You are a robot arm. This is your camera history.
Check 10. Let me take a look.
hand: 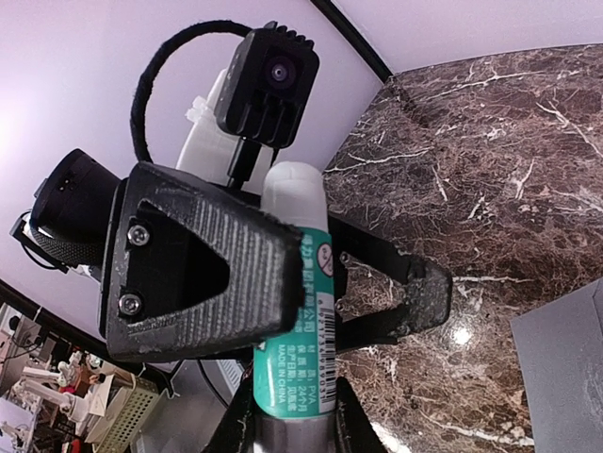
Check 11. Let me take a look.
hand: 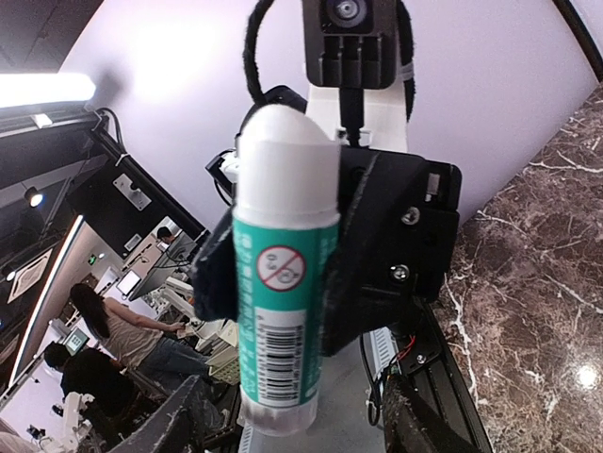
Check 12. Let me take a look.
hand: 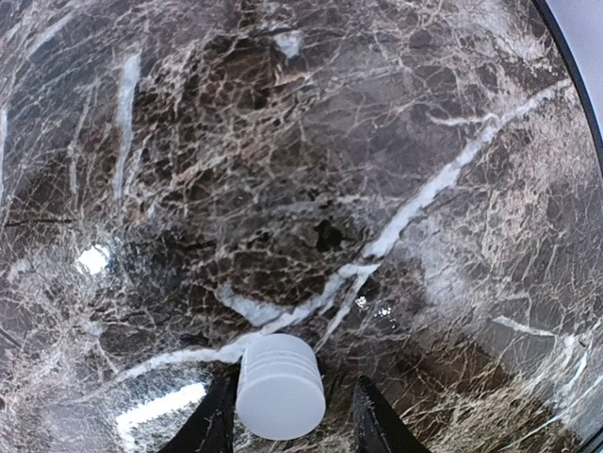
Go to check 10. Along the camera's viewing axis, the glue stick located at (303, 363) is 7.3 cm out.
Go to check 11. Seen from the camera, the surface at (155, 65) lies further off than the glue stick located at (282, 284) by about 51.7 cm.
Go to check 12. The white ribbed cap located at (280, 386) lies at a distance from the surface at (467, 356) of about 7.3 cm.
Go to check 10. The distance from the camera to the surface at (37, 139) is 49.1 cm.
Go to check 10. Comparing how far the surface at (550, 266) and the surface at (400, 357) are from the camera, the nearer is the surface at (550, 266).
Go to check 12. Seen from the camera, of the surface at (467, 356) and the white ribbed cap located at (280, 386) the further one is the surface at (467, 356).
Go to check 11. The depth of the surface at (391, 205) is 8.4 cm.
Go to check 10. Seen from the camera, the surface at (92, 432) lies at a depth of 58.8 cm.
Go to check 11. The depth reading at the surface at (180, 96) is 60.5 cm.
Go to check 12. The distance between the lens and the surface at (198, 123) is 8.1 cm.
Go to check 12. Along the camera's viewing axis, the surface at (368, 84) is 8.3 cm out.
